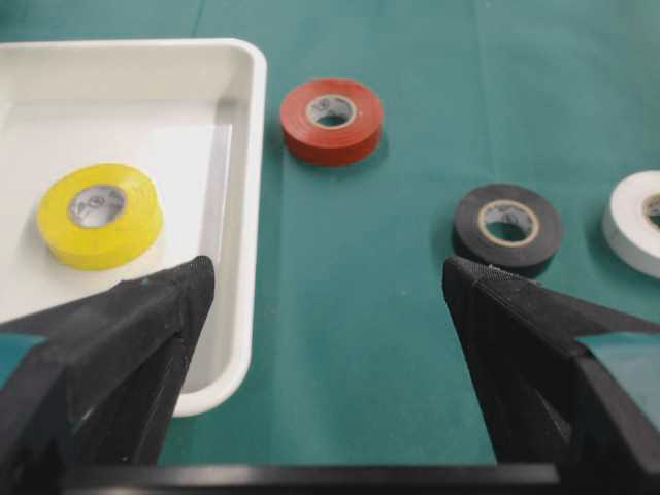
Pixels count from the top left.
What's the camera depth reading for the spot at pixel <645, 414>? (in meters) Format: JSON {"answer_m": 0.088}
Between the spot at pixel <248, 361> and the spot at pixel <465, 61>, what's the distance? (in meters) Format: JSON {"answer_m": 0.331}
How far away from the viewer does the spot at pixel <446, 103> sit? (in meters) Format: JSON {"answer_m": 0.508}
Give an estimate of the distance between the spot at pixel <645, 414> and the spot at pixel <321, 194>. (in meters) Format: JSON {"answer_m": 0.373}
